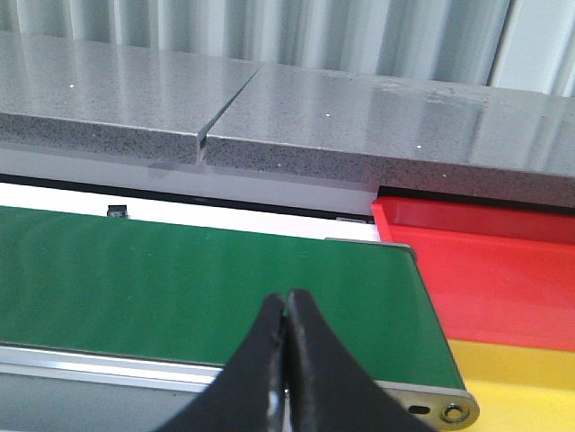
**Which is closer to the gripper's fingertips, the yellow tray at [522, 387] or the red tray at [496, 265]?**
yellow tray

